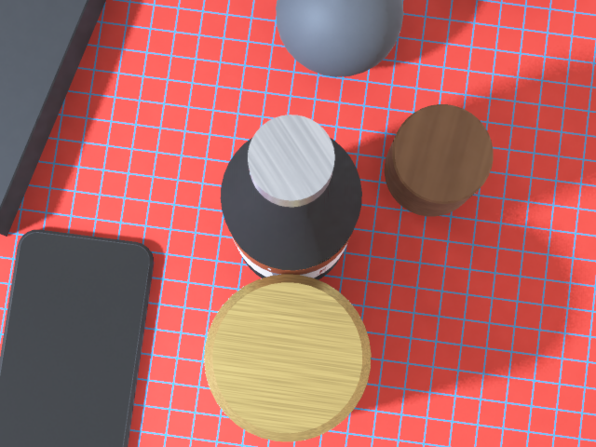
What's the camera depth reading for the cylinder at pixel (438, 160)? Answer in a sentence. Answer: I'd say 58.3 centimetres.
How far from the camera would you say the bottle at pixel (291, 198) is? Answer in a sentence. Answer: The bottle at pixel (291, 198) sits about 40.2 centimetres away.
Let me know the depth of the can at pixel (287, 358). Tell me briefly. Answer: Maybe 51.5 centimetres.
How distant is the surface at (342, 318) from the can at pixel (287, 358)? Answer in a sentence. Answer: The distance is about 3.0 centimetres.
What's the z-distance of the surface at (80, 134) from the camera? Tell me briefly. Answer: About 63.8 centimetres from the camera.
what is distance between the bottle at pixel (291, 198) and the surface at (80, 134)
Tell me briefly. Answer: Straight line: 26.7 centimetres.
